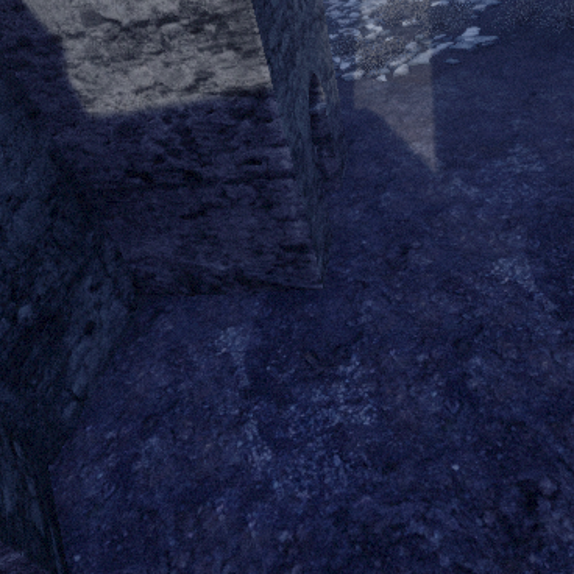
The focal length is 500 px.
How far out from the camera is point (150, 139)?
5.15 m

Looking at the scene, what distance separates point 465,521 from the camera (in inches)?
150

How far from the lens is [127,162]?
5404 mm

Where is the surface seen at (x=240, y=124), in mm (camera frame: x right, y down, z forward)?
(-439, -1580, 4851)

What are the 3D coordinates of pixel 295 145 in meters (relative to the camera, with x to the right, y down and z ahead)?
(0.10, -1.48, 5.21)

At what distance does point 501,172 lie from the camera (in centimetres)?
717

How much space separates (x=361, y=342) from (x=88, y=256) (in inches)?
128

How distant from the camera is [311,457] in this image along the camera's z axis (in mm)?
4531

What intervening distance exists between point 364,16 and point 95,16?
1217 centimetres

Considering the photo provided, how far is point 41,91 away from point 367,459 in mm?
4700

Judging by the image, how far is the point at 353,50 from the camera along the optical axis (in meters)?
12.1

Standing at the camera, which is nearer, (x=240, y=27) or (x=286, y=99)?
(x=240, y=27)

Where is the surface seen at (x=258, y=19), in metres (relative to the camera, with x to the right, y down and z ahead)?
(-0.24, -2.26, 4.22)

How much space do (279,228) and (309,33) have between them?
8.28 ft

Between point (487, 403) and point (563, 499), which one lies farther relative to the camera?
point (487, 403)

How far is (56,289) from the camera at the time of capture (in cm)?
532

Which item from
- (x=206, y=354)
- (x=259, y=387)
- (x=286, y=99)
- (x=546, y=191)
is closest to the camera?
(x=286, y=99)

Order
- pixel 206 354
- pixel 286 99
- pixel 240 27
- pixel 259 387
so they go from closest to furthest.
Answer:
pixel 240 27 < pixel 286 99 < pixel 259 387 < pixel 206 354

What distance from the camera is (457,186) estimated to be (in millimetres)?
7156

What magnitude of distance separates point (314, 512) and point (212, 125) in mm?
3668

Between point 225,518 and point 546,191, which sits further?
point 546,191

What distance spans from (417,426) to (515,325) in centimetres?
158

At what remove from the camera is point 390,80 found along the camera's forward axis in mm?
10633
